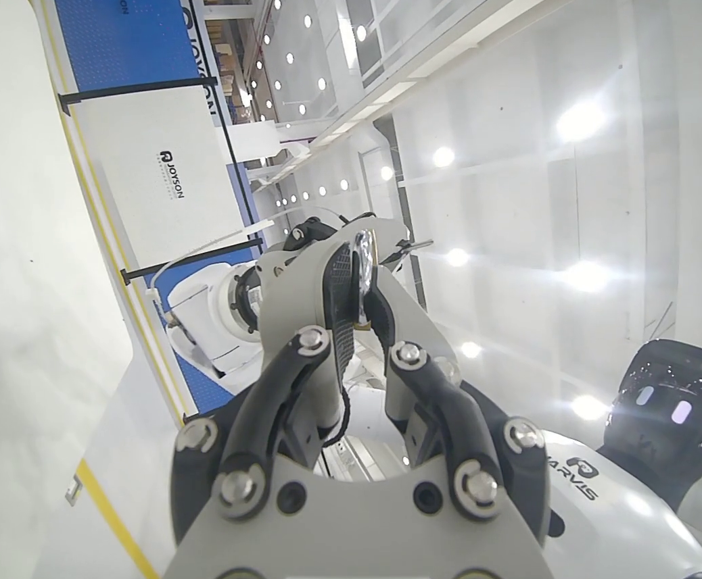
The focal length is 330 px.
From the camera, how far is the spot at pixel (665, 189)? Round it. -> Roughly 3.4 metres.
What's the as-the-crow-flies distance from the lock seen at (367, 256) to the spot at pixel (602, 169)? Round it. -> Roughly 5.1 metres.
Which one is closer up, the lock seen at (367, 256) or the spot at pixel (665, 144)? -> The lock seen at (367, 256).
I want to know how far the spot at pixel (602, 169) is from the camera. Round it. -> Roughly 3.8 metres.
